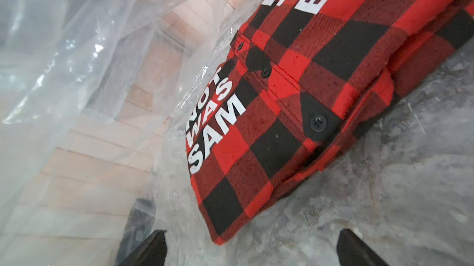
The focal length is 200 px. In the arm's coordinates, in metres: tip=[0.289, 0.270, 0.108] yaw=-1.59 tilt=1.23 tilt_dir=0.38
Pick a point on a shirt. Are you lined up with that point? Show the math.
Shirt: pixel (303, 93)
Where the gripper would land if lowered vertically: (346, 253)
Offset right in the image ≈ 0.019 m (as if seen from straight overhead; perspective puts the point's pixel left of the landing spot)
Offset up in the image ≈ 0.098 m
Image right, in the arm's axes = (cos(yaw), sin(yaw)) = (cos(-1.59), sin(-1.59)) = (-0.019, -1.000)
Image up, in the arm's axes = (-sin(yaw), cos(yaw)) = (1.000, -0.019)
Move = offset right · image right + offset up · image up = 0.019 · (-0.019, -1.000) + 0.098 · (1.000, -0.019) = (0.098, -0.021) m
Target = tip + move = (0.289, 0.270) + (0.098, -0.021) = (0.387, 0.249) m
Length of the move = √(0.098² + (-0.021)²) = 0.100 m
Lined up (within 0.02 m)? 0.100 ≥ 0.02, so no
